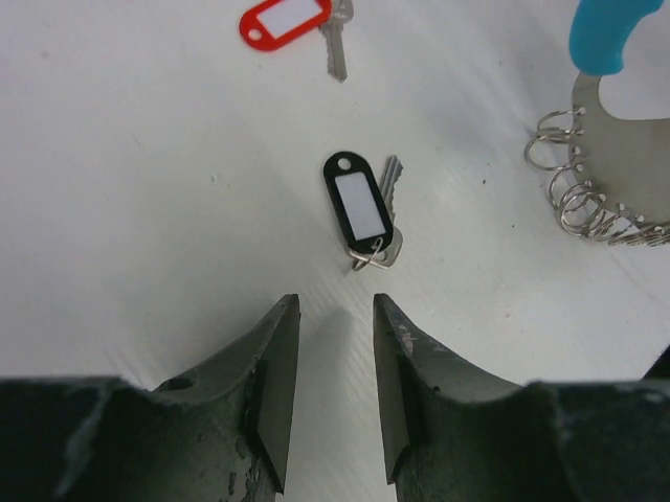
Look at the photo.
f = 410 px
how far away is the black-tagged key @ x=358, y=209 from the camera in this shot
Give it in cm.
17.9 cm
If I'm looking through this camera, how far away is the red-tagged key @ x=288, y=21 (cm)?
19.1 cm
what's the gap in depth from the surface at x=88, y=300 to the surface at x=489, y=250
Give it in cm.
4.9 cm
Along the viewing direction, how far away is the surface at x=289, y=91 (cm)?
18.5 cm
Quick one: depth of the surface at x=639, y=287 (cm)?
21.3 cm
